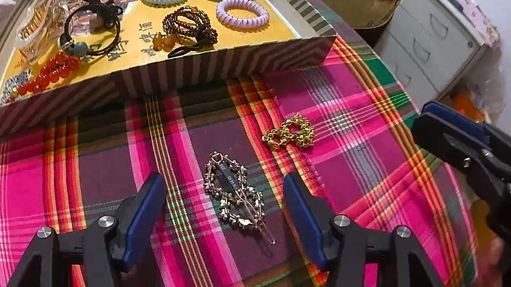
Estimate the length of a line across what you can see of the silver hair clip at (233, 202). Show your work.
True span ≈ 2.5 cm
Edges: (218, 211), (258, 190)
Apparent span = √((258 - 218)² + (211 - 190)²) = 45 px
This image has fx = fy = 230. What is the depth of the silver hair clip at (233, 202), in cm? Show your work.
Depth = focal length × true span / apparent span = 230 × 2.5 / 45 = 12.8 cm
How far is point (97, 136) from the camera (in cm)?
13.3
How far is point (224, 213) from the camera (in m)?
0.11
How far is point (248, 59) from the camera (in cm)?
15.6
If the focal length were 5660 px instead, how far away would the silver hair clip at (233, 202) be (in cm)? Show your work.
Depth = focal length × true span / apparent span = 5660 × 2.5 / 45 = 314.4 cm
